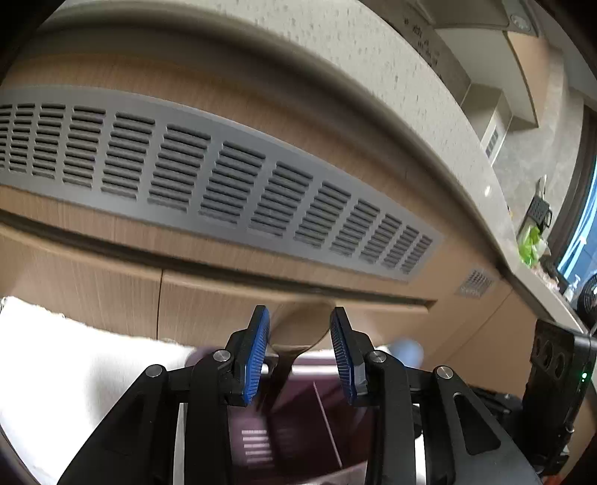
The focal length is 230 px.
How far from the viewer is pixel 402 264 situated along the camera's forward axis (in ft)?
0.811

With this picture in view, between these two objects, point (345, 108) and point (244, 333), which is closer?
point (244, 333)

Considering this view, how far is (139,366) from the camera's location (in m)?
0.171

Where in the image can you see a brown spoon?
(298, 328)

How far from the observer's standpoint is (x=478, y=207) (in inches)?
7.90

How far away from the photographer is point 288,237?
17.3 centimetres

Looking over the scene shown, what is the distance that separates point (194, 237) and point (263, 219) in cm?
5.1

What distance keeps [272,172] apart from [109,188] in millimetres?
108

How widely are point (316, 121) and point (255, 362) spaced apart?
13.6cm

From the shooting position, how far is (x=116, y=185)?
10.5 cm

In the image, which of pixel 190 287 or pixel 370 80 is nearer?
pixel 370 80

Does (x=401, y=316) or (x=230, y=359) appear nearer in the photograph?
(x=230, y=359)

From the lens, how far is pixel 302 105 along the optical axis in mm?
118

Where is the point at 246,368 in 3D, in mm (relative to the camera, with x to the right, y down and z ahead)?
(-19, 41, 72)

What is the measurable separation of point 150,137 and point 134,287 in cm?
12.3

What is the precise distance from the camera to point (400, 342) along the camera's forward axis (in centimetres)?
41.4

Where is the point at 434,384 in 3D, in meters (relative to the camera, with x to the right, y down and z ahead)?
(0.047, 0.046, 0.061)

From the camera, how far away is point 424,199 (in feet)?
0.651
